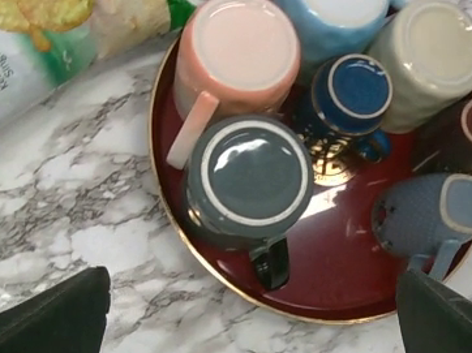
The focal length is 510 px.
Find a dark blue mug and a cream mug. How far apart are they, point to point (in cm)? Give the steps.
Dark blue mug: pixel (338, 116), depth ≈ 36.8 cm
Cream mug: pixel (430, 48), depth ≈ 38.5 cm
Offset in the image plane ≈ 9.1 cm
Depth offset = 38.5 - 36.8 = 1.7 cm
Total distance = √(offset in the image plane² + depth offset²) = √(9.1² + 1.7²) = 9.3 cm
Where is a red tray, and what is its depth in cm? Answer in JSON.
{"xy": [343, 276], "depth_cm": 42.7}
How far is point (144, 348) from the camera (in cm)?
38.4
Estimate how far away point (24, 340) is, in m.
0.100
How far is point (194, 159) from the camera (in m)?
0.327
